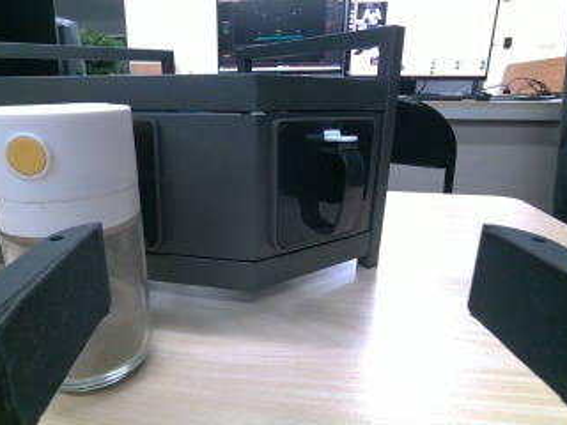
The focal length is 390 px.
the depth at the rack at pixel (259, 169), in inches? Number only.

8.8

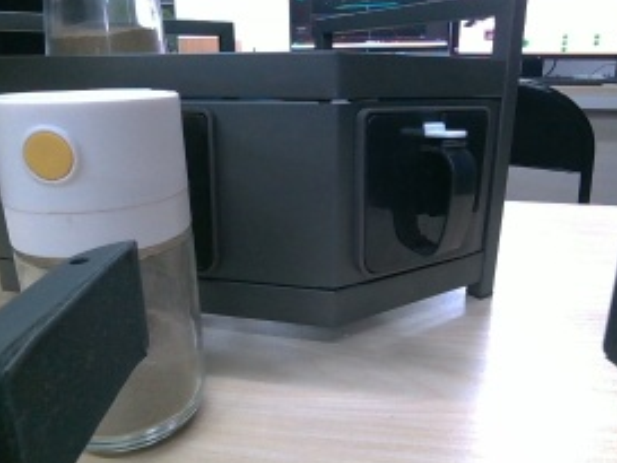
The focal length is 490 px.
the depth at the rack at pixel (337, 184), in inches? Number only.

8.9

